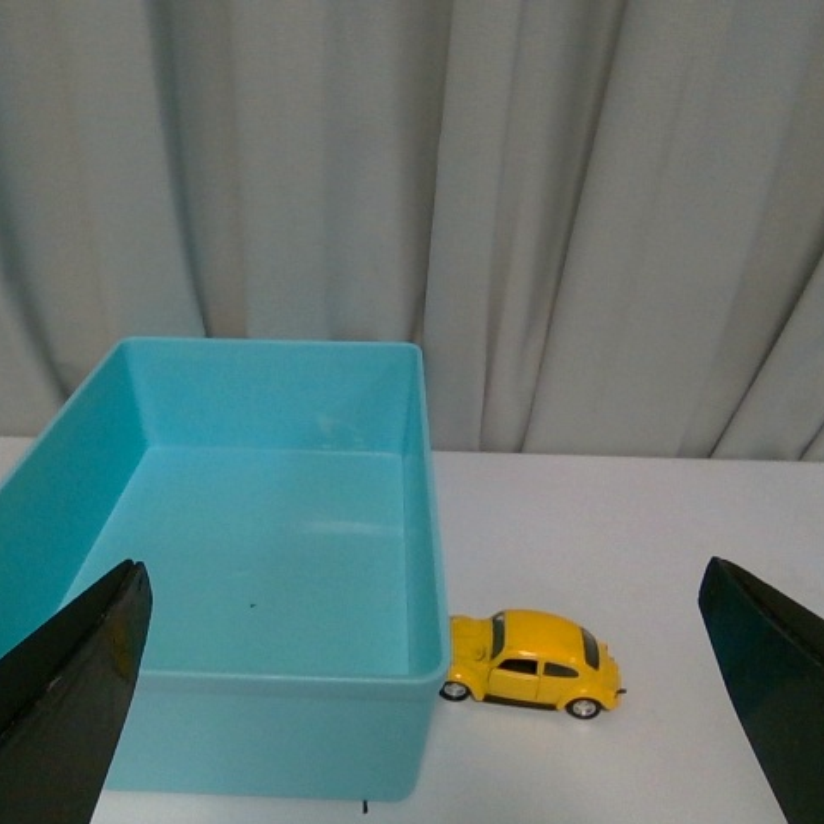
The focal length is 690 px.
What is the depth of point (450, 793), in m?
0.336
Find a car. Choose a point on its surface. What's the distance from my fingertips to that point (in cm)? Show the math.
Where the fingertips would meet: pixel (413, 566), depth ≈ 10.2 cm
Car: pixel (515, 656), depth ≈ 35.7 cm
Ahead = object depth - fingertip depth = 35.7 - 10.2 = 25.5 cm
Right of the fingertips ≈ 7.6 cm
Down from the fingertips ≈ 10.1 cm
Straight-line distance = sqrt(ahead^2 + right^2 + down^2) = sqrt(25.5^2 + 7.6^2 + 10.1^2) = 28.5 cm
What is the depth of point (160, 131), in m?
0.452
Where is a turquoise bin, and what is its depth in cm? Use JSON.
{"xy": [260, 471], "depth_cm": 56.2}
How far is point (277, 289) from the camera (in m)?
0.518
